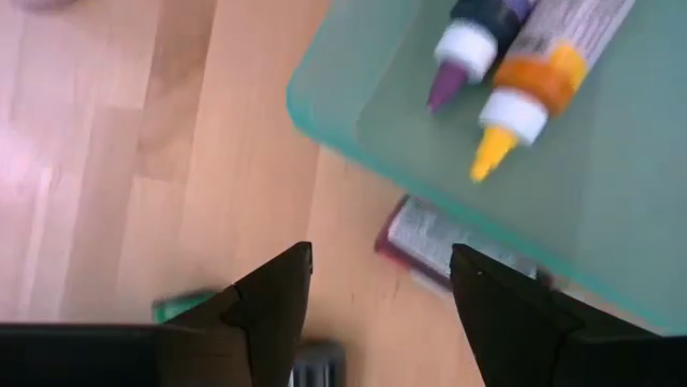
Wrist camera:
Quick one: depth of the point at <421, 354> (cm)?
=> 18.8cm
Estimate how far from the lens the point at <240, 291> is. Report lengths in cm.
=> 7.1cm
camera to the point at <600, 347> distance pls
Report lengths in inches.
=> 2.0in
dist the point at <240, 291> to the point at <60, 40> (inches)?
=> 13.1in
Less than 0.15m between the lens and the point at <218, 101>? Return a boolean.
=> false
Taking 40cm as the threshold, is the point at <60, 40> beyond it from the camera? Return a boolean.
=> false
